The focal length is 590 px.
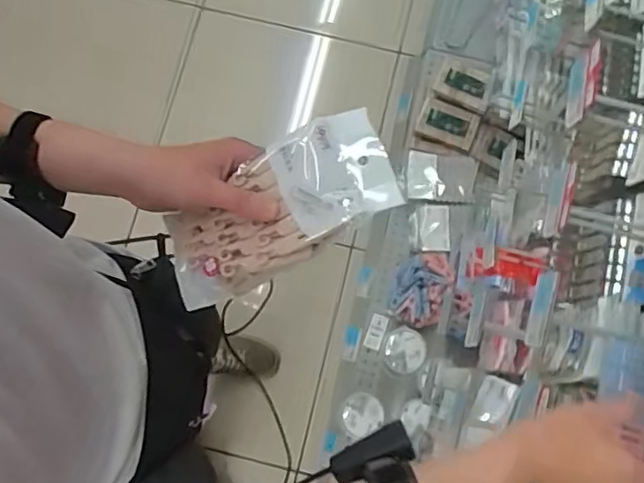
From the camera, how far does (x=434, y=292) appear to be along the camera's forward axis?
136.6 centimetres

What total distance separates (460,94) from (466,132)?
3.74 inches

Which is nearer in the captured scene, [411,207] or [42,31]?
[411,207]

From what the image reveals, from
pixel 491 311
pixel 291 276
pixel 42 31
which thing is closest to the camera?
pixel 491 311

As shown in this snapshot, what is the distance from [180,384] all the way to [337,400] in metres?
0.866

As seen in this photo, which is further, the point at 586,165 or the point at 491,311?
the point at 491,311

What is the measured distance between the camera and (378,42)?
1703 millimetres

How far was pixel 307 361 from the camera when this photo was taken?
59.67 inches

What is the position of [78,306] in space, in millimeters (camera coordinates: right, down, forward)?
(-190, 51, 462)

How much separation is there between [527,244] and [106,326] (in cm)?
74.0

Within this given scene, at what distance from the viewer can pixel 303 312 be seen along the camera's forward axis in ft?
5.220

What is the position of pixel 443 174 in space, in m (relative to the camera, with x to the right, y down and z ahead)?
(0.297, -0.165, 1.449)

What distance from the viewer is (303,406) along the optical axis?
145.7 cm

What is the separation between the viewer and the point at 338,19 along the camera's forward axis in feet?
5.752

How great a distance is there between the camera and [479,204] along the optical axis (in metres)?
1.411

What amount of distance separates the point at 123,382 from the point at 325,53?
4.646 ft

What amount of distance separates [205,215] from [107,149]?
0.097 m

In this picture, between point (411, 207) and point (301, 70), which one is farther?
point (301, 70)

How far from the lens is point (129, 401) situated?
53.0 cm

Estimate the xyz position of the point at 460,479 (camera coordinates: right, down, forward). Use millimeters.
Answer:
(108, 186, 463)

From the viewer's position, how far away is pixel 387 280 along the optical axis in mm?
1434

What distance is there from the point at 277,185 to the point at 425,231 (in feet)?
3.278

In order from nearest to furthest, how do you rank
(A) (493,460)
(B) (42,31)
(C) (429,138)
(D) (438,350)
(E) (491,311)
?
(A) (493,460)
(E) (491,311)
(D) (438,350)
(C) (429,138)
(B) (42,31)
